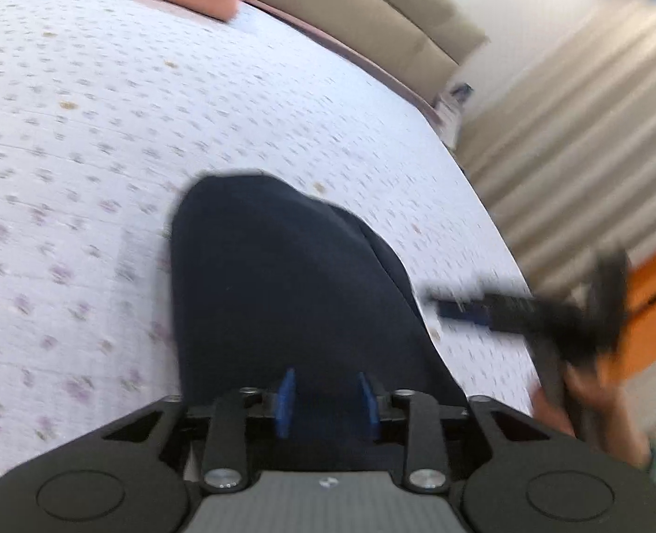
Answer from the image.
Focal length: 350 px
camera to the spot at pixel [593, 182] distance pls
Report lengths in meters. Tell me briefly.
=> Somewhere near 1.27 m.
From where this photo was taken, how far away is the flowered bedspread near [71, 171] in meters? Tell me briefly.
=> 0.24 m from the camera.
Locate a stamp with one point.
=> I can't tell, because I don't see any stamp.
